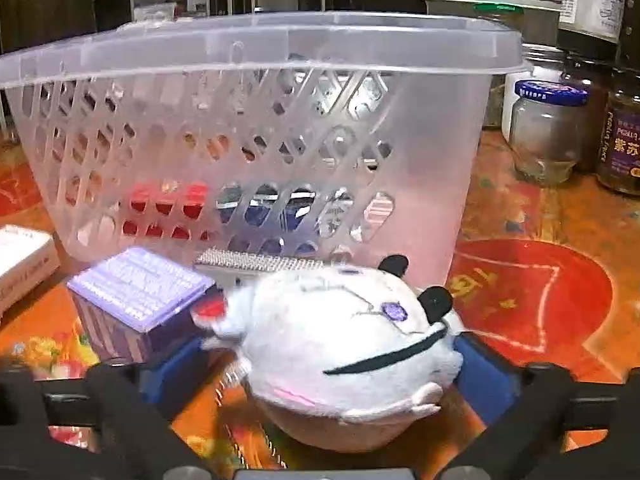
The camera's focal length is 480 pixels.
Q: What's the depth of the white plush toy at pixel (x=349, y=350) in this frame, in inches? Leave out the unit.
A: 4.5
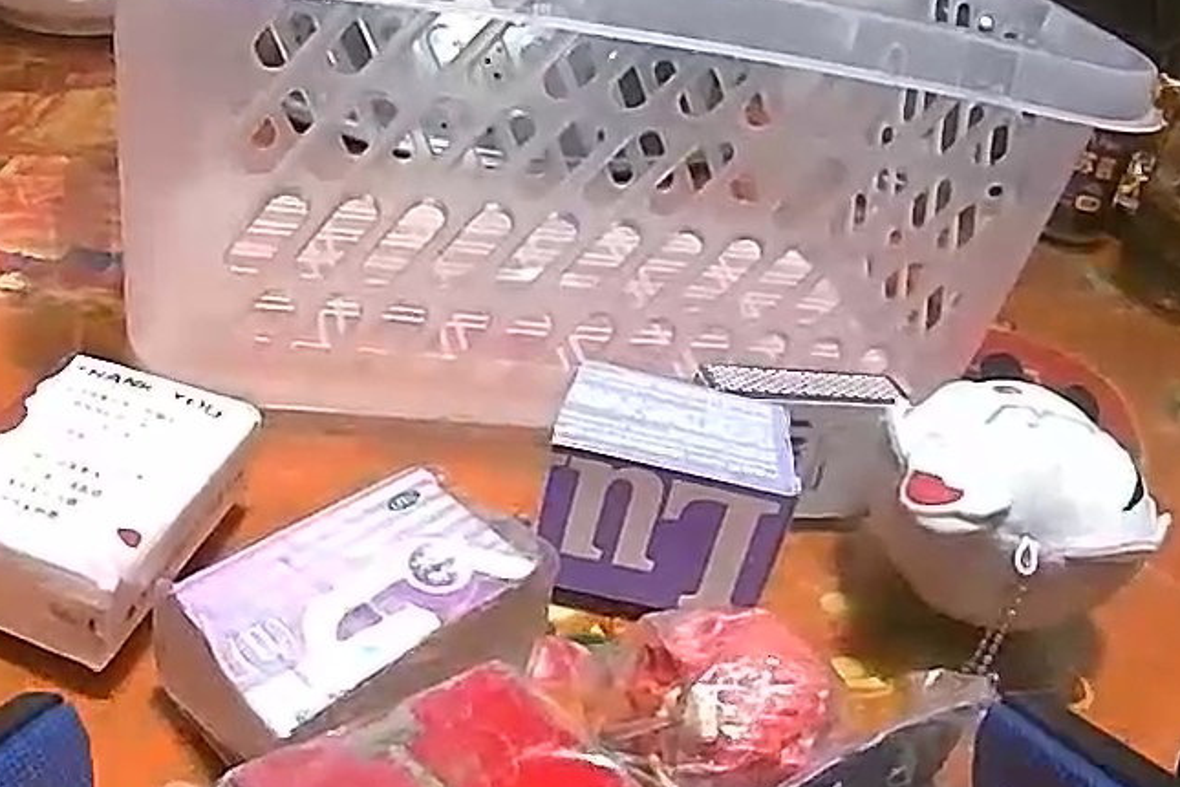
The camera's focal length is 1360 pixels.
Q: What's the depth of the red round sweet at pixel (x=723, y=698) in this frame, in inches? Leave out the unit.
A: 9.3
